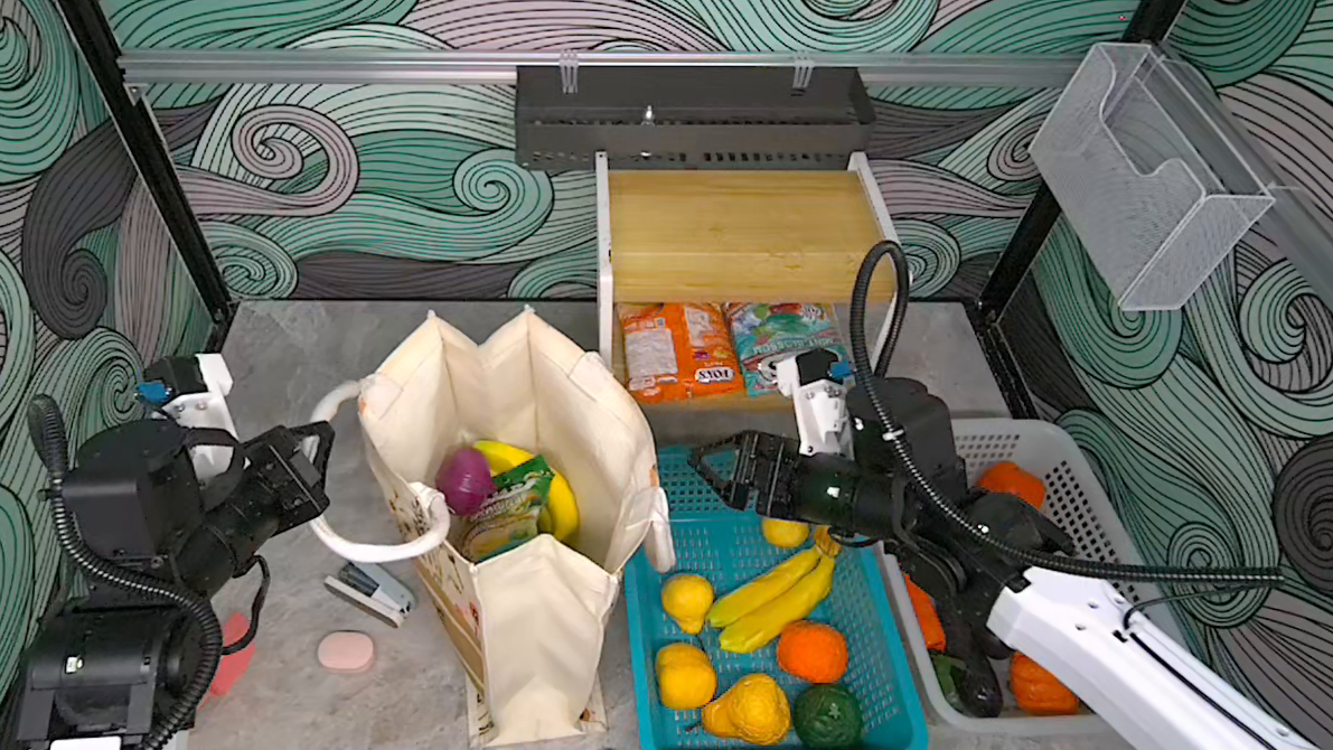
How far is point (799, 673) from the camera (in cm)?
82.3
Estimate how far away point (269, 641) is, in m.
0.898
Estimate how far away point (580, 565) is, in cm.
64.5
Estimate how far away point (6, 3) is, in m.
0.813
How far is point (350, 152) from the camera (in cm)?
108.9
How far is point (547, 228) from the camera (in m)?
1.178
